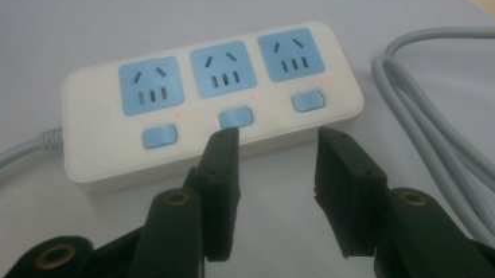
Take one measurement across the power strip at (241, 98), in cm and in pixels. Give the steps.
Real span: about 16.5 cm
Endpoints: (63, 136), (352, 75)
Span in pixels = sqrt((352 - 63)^2 + (136 - 75)^2) = 295 px
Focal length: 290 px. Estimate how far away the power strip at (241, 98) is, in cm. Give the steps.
Depth = focal length * real span / span in pixels = 290 * 16.5 / 295 = 16.2 cm
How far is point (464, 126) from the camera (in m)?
0.195
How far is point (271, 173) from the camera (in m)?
0.178
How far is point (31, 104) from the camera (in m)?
0.193
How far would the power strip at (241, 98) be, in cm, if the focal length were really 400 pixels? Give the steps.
Depth = focal length * real span / span in pixels = 400 * 16.5 / 295 = 22.4 cm
